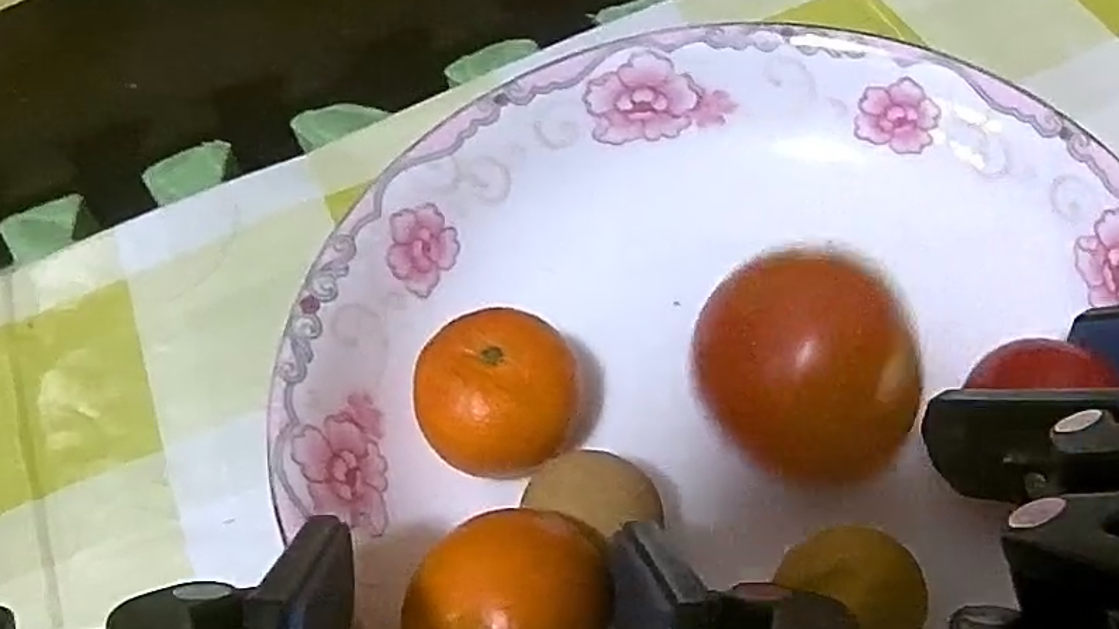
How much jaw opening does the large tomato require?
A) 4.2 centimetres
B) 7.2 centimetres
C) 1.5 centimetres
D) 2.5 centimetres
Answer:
A) 4.2 centimetres
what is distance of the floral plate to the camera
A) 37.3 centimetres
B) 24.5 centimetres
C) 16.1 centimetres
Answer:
B) 24.5 centimetres
